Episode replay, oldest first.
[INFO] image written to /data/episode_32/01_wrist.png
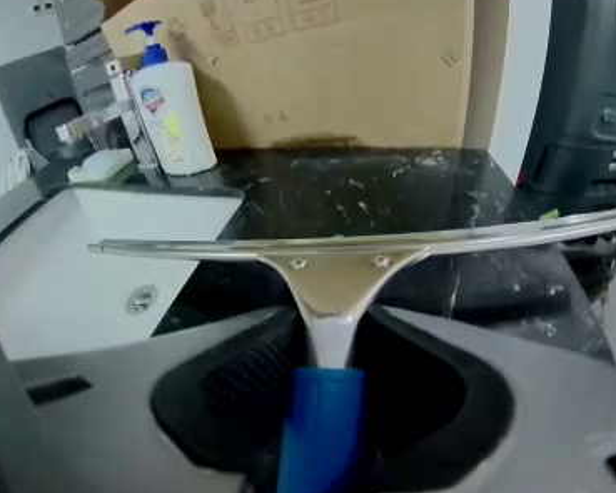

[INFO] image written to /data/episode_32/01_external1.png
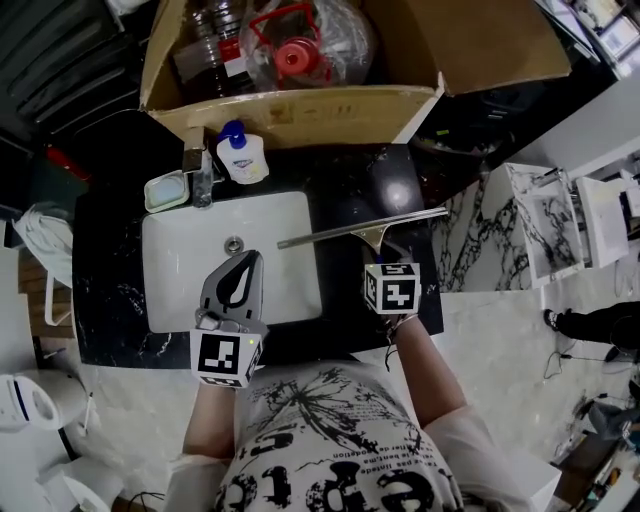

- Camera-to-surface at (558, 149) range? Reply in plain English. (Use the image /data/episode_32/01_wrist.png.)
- The camera depth at the surface at (558, 149) is 46.8 centimetres.
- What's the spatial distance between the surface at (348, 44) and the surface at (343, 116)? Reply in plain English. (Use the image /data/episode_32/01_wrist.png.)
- Between the surface at (348, 44) and the surface at (343, 116), the distance is 8.9 centimetres.
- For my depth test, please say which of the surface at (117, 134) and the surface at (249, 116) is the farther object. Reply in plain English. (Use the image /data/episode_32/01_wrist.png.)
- Between the surface at (117, 134) and the surface at (249, 116), the more distant from the lens is the surface at (117, 134).
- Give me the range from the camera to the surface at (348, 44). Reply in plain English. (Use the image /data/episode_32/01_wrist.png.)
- The camera is separated from the surface at (348, 44) by 20.4 centimetres.
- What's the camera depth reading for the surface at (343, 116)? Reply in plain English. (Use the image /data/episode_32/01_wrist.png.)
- The camera sees the surface at (343, 116) at a depth of 27.8 centimetres.
